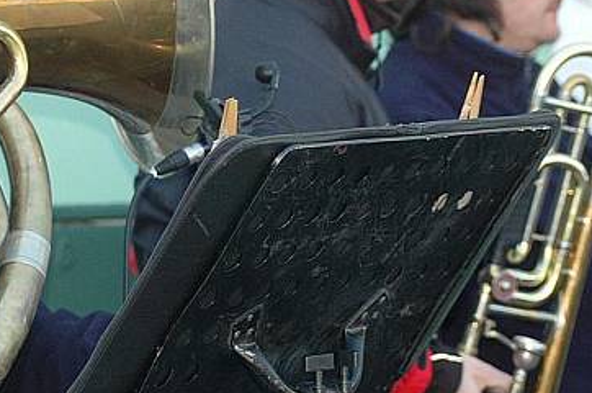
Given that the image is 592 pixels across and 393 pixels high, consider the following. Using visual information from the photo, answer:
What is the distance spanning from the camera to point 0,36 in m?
4.90

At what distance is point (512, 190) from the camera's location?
4351 mm

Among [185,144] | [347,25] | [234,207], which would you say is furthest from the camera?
[347,25]

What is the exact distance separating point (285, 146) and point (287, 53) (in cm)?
251

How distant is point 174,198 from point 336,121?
0.98ft

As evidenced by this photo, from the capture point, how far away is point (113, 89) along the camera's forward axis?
5443mm

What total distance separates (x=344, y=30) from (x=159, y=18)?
3.84 feet

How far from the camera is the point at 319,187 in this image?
3819 millimetres

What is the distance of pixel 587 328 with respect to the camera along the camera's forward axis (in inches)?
274

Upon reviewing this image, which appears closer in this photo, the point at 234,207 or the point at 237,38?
the point at 234,207

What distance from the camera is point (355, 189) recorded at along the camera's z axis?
12.8ft

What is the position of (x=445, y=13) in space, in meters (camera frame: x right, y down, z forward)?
(0.28, -0.34, 7.23)

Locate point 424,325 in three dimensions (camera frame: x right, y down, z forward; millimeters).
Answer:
(153, 153, 4579)

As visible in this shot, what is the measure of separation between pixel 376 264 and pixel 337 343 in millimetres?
188

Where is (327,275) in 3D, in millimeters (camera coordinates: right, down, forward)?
(34, 85, 4114)

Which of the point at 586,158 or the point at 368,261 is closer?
the point at 368,261

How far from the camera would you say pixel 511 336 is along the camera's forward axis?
6.88m

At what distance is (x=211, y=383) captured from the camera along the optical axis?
13.8 feet

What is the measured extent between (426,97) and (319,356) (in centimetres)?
261

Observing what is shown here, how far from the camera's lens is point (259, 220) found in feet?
12.4

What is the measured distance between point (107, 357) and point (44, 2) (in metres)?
1.39

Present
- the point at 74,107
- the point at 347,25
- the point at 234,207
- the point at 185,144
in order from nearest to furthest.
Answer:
1. the point at 234,207
2. the point at 185,144
3. the point at 347,25
4. the point at 74,107
